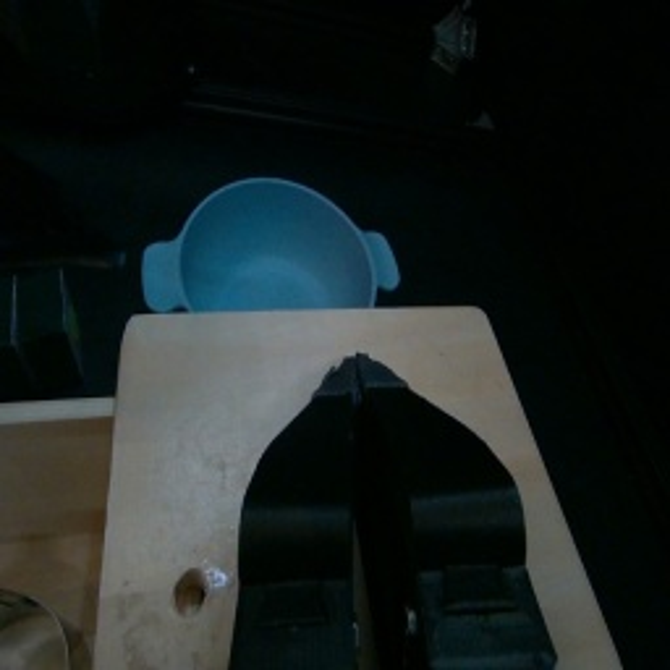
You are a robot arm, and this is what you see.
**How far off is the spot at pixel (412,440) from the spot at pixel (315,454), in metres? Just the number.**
0.021

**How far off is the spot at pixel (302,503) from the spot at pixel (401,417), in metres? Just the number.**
0.035

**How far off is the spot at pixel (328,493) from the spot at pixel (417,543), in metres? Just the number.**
0.017

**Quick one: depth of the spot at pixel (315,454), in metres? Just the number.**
0.086

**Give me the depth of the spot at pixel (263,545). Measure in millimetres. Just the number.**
71

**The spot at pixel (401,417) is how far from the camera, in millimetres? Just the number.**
99

